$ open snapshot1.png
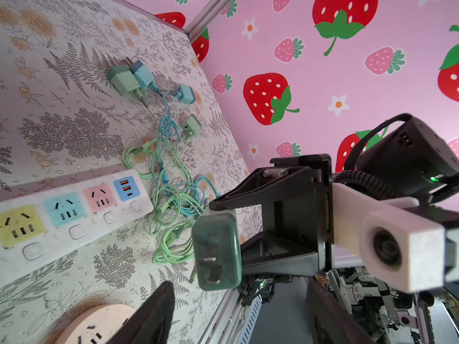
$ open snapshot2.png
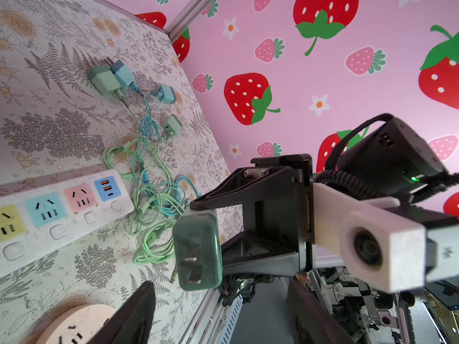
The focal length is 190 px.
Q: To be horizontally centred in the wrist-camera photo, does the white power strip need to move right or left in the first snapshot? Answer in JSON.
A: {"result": "right"}
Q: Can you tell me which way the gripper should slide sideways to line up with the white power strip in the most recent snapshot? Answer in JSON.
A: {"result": "left"}
